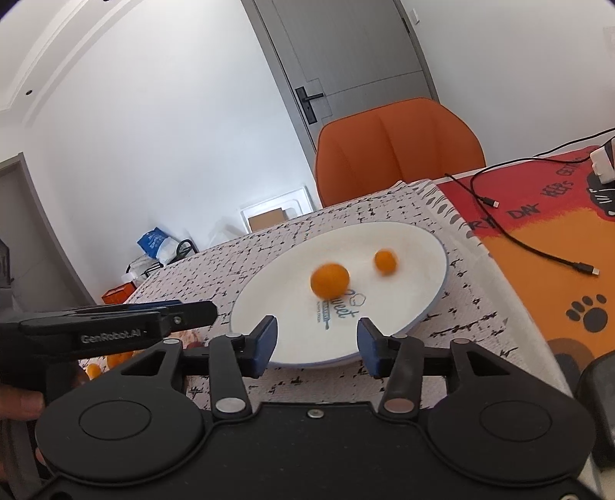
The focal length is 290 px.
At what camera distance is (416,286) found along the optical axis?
23.1 cm

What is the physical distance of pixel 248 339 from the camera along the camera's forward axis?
0.319 ft

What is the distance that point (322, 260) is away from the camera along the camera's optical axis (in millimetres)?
328

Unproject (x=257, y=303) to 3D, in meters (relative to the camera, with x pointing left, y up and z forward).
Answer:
(0.057, -0.048, 0.278)

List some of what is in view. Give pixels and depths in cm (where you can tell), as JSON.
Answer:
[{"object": "white plate", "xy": [415, 239], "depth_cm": 26.2}, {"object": "orange chair", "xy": [396, 146], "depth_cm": 73.1}, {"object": "black cable", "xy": [536, 250]}, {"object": "orange-red mat", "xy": [557, 231], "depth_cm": 23.0}]

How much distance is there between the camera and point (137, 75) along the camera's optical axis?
4.527 ft

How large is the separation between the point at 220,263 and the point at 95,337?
38.0 cm

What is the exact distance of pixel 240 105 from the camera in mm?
1487

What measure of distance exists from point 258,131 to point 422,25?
1.110 meters

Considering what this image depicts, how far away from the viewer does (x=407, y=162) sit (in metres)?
0.732

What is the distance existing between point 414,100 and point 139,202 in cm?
193.7

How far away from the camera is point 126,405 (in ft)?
0.157

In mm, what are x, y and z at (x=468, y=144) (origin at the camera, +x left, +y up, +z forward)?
(-404, 292, 640)

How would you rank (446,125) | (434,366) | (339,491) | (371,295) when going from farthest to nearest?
(446,125), (371,295), (434,366), (339,491)

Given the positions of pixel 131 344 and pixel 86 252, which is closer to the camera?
pixel 131 344

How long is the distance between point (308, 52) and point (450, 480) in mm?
1724

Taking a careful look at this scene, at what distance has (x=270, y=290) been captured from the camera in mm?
299

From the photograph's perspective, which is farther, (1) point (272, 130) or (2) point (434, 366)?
(1) point (272, 130)
